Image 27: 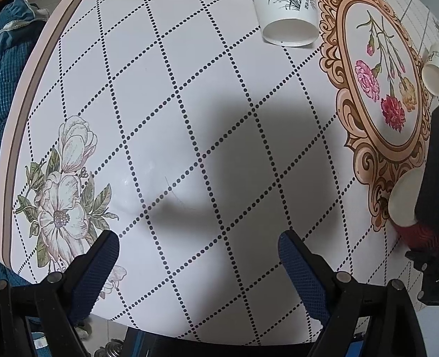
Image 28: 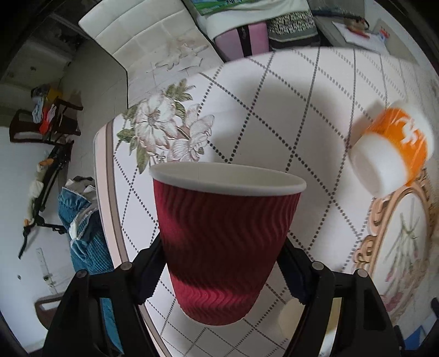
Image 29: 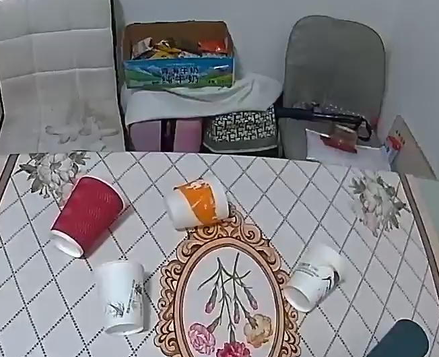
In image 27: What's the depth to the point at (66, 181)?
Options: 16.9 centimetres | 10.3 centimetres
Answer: 16.9 centimetres
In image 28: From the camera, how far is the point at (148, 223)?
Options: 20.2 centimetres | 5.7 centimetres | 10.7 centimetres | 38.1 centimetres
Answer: 20.2 centimetres
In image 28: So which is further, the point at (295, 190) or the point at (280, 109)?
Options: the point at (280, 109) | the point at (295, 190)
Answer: the point at (280, 109)
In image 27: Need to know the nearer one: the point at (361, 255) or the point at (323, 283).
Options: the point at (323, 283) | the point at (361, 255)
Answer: the point at (323, 283)
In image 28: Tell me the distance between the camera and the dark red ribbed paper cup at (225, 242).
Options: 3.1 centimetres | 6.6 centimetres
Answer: 6.6 centimetres
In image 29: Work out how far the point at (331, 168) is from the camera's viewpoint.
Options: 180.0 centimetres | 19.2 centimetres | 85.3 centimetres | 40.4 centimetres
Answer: 85.3 centimetres
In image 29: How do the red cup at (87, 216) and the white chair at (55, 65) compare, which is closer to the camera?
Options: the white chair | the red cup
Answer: the red cup
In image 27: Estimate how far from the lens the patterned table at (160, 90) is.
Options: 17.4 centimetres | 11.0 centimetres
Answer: 17.4 centimetres
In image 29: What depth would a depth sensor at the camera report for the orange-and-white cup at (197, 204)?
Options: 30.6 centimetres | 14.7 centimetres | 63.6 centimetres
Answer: 63.6 centimetres
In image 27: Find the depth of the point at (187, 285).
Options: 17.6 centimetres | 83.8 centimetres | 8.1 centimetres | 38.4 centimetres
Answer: 17.6 centimetres
